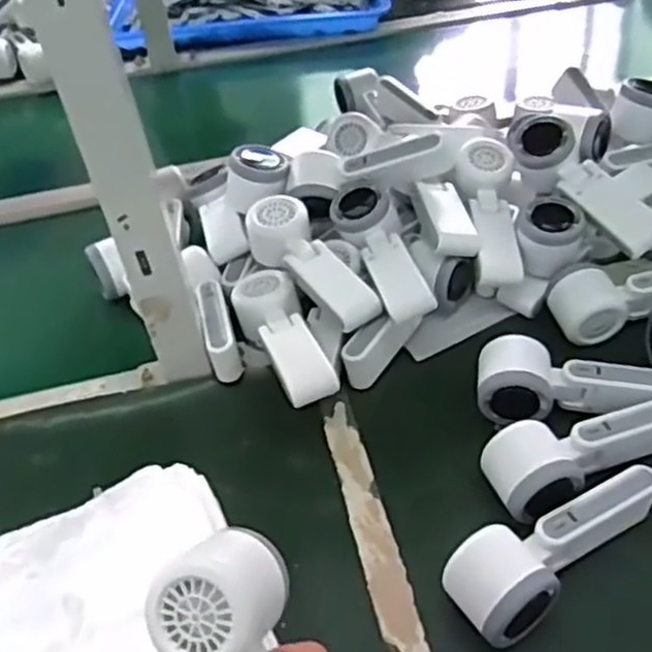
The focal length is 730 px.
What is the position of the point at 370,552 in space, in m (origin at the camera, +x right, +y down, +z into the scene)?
(0.032, 0.162, 0.524)

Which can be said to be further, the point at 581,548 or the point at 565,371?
the point at 565,371

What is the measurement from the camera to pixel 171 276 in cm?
57.2

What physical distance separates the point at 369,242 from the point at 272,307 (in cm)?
10.7

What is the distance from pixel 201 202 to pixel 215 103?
1.025 m

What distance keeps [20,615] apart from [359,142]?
535 mm

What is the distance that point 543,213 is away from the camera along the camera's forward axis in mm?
644

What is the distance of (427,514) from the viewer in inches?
21.01

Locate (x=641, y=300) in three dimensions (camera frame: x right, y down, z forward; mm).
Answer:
(281, -22, 638)

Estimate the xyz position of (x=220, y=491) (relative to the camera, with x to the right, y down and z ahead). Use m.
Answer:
(-0.081, 0.127, 0.570)

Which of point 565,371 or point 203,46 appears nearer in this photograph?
point 565,371

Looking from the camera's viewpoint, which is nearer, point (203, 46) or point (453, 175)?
point (453, 175)

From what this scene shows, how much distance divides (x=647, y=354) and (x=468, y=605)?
0.954ft

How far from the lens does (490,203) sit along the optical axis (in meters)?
0.691

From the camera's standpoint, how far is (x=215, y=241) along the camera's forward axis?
72.9 cm

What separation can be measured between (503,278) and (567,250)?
6.8cm

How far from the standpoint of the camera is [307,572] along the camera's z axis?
0.524m

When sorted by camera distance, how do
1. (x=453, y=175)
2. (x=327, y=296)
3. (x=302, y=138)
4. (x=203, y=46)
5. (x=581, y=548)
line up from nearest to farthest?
(x=581, y=548)
(x=327, y=296)
(x=453, y=175)
(x=302, y=138)
(x=203, y=46)

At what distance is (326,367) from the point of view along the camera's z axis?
1.887 feet

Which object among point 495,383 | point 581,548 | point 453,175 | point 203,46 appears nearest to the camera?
point 581,548

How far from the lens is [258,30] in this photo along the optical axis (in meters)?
1.177

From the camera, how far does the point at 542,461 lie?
514 millimetres

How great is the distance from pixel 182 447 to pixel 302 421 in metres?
0.100
